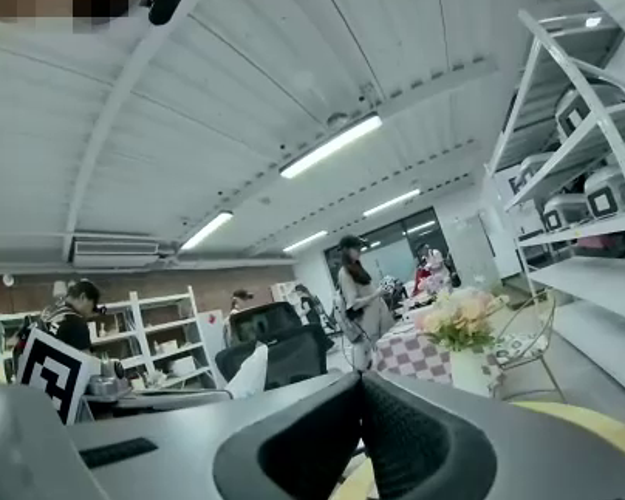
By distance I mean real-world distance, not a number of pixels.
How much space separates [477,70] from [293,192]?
9.973 feet

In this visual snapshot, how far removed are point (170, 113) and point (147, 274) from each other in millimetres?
3325

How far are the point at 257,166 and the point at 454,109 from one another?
261.9cm

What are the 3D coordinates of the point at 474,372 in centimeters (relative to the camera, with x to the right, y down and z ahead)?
(32.5, 25.8, 37.3)

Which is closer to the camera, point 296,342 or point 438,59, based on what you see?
point 296,342

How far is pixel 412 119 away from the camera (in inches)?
100.68

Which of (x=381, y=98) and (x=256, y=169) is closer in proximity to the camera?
(x=381, y=98)

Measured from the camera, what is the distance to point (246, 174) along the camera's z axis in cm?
300.8

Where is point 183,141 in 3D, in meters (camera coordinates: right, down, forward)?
(-1.315, -1.061, 2.173)

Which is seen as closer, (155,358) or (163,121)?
(163,121)

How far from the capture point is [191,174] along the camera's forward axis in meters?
2.683

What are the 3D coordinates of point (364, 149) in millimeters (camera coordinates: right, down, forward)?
(678, -1408, 3054)

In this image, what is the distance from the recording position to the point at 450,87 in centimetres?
183.1

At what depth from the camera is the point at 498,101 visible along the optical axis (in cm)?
218.4

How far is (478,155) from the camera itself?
11.456ft

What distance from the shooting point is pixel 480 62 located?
164.8cm

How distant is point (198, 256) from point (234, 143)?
3.182 m

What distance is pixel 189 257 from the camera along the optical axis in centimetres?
462.2

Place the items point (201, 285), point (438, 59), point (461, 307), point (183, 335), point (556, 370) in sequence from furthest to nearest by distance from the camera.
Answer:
1. point (201, 285)
2. point (183, 335)
3. point (438, 59)
4. point (556, 370)
5. point (461, 307)

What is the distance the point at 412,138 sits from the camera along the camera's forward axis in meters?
2.970

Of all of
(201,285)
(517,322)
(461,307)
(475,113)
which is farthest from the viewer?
(201,285)

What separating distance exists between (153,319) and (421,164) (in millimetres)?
5440

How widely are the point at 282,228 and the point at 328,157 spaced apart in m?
2.476
